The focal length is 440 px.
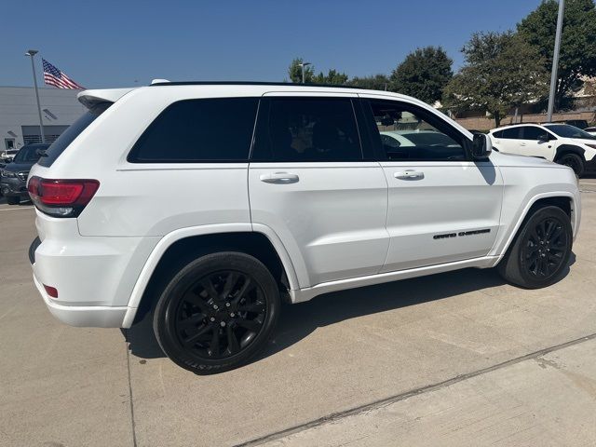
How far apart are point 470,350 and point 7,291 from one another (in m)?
4.52

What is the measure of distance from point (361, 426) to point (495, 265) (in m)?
2.65

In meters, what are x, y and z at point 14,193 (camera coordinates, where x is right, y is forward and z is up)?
(-7.15, 11.09, 0.76)

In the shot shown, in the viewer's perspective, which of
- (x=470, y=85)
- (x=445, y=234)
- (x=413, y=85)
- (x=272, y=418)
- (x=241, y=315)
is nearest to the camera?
(x=272, y=418)

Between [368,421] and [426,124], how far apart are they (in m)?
2.58

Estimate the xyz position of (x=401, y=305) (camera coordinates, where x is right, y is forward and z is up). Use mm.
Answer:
(954, 4043, -758)

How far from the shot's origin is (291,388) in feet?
9.19

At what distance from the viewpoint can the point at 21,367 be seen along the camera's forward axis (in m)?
3.09

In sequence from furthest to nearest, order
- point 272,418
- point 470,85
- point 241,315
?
point 470,85 > point 241,315 > point 272,418

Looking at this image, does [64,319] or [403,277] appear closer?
[64,319]

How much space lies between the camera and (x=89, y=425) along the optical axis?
8.18 ft

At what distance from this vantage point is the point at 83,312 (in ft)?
8.73

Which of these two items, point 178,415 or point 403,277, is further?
point 403,277

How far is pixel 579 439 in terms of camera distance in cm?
229

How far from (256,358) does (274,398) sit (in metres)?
0.50

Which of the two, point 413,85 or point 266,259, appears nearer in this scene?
point 266,259

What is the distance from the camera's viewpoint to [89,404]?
2678 millimetres

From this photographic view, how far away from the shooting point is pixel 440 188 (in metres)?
3.57

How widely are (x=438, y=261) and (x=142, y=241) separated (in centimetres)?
241

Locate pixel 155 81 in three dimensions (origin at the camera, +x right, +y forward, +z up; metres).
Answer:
(-0.97, 3.00, 0.97)

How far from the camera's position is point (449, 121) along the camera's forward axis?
12.3ft

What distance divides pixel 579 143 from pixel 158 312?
1328 cm

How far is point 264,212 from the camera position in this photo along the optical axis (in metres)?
2.91
